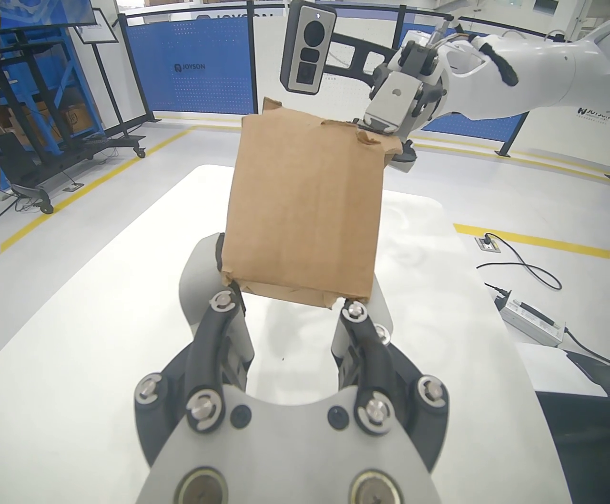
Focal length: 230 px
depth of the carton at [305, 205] 0.095 metres
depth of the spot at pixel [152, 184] 1.723 metres
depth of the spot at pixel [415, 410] 0.064 metres
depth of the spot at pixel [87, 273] 0.311 metres
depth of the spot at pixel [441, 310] 0.305 metres
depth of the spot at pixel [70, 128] 1.954 metres
